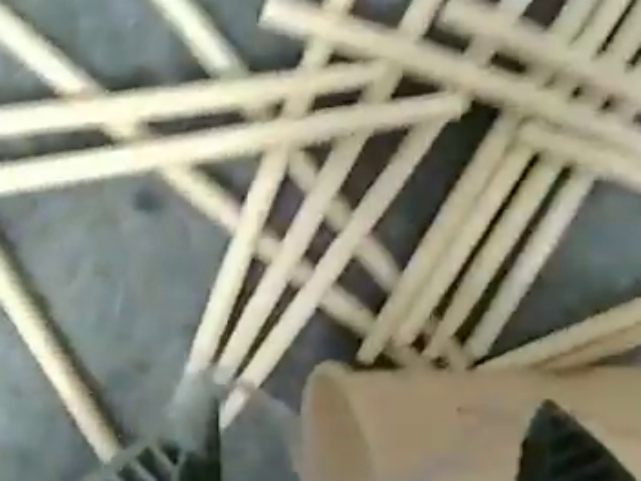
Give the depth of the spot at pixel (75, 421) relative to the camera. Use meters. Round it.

About 0.20 meters from the camera.

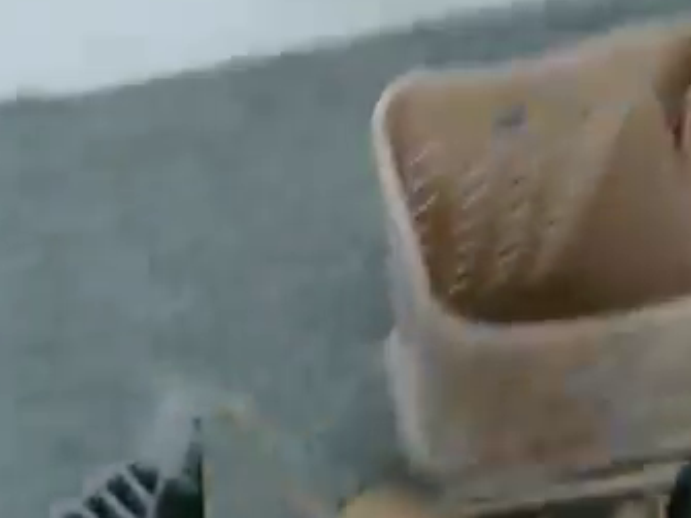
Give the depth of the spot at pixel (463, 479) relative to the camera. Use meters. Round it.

About 0.34 meters from the camera.

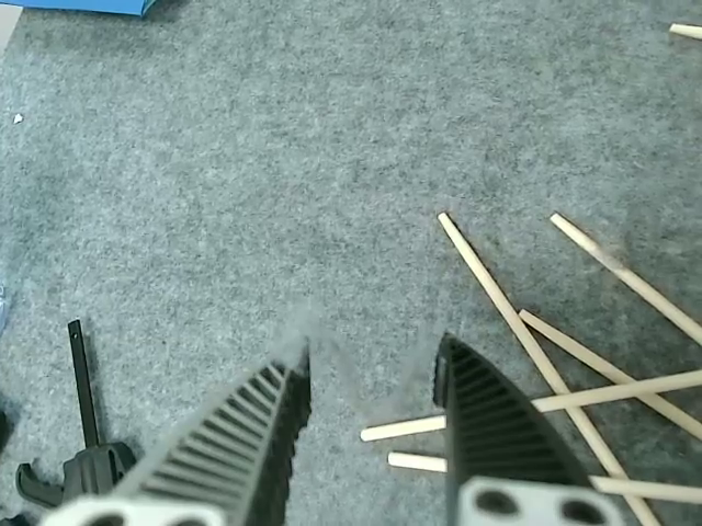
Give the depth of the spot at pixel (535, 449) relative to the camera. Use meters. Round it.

About 0.09 meters from the camera.

